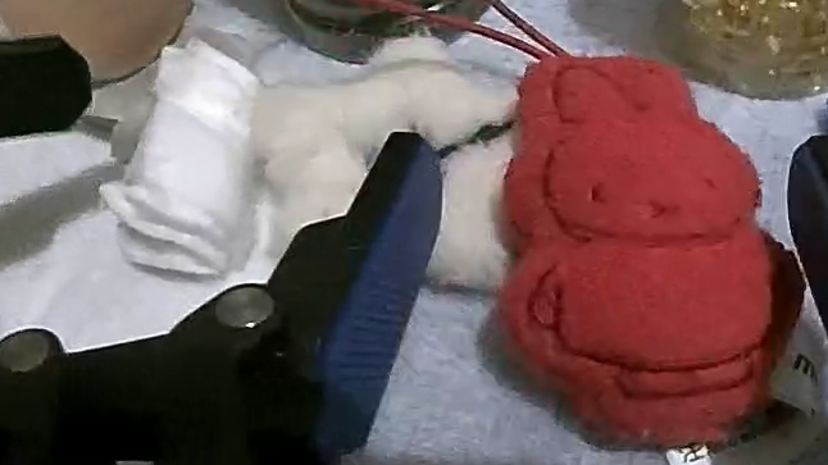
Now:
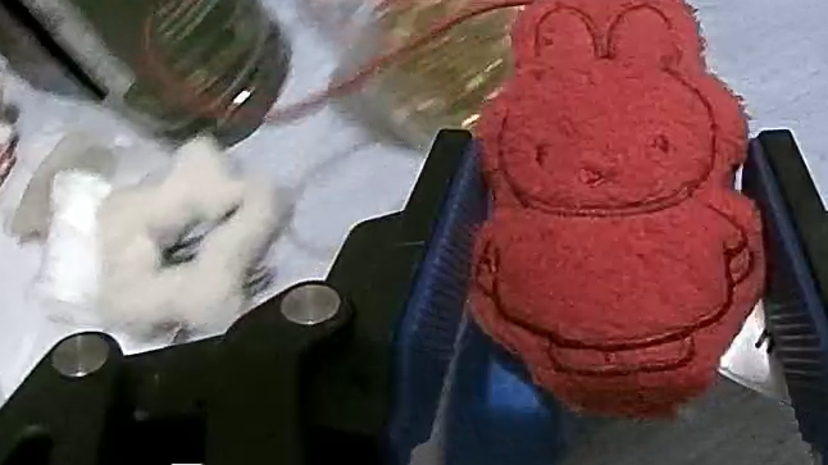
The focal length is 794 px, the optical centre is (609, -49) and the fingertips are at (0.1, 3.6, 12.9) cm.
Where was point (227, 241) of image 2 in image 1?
[482, 169]
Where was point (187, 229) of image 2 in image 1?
[404, 145]
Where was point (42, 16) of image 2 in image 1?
out of view
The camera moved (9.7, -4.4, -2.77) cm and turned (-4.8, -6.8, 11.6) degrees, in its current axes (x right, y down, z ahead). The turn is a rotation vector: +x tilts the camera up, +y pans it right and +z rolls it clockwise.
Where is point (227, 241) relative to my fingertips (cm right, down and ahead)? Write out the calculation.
Same point in image 1: (482, 169)
Lens distortion: too large to triangulate
Depth by eye ≈ 17.6 cm
Right of the camera ≈ -9.8 cm
Down from the camera ≈ 7.4 cm
Offset = (right, down, depth) − fingertips = (-9.8, 7.4, 17.6) − (0.1, 3.6, 12.9) = (-9.9, 3.8, 4.7) cm
Between the fingers? no
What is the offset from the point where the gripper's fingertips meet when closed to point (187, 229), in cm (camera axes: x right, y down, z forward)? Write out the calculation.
Same point in image 1: (404, 145)
Lens distortion: too large to triangulate
Depth by eye ≈ 18.8 cm
Right of the camera ≈ -11.7 cm
Down from the camera ≈ 7.7 cm
Offset = (right, down, depth) − fingertips = (-11.7, 7.7, 18.8) − (0.1, 3.6, 12.9) = (-11.8, 4.1, 5.9) cm
Between the fingers? no
